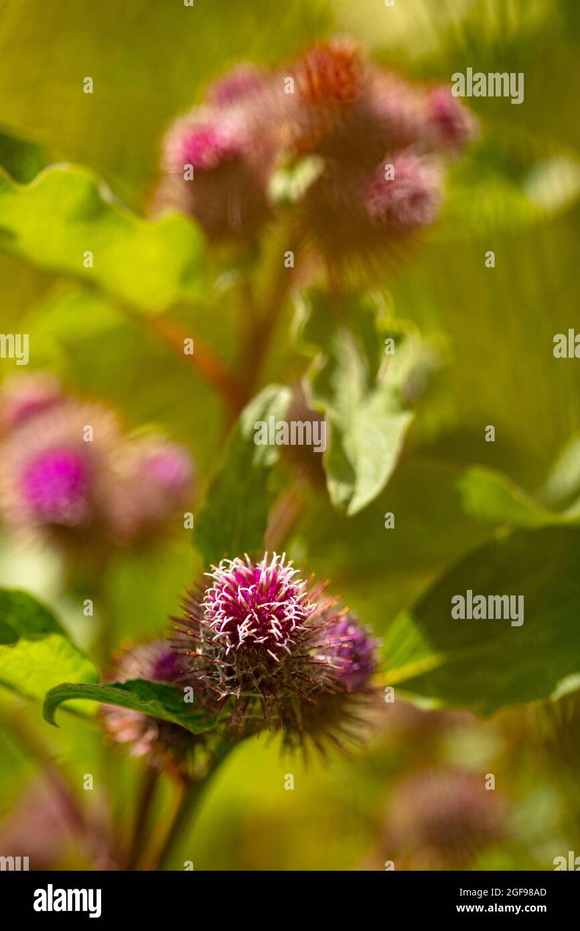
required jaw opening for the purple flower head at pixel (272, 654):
0.024 m
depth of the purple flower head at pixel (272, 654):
0.218 m
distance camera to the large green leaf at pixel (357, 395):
0.260 m
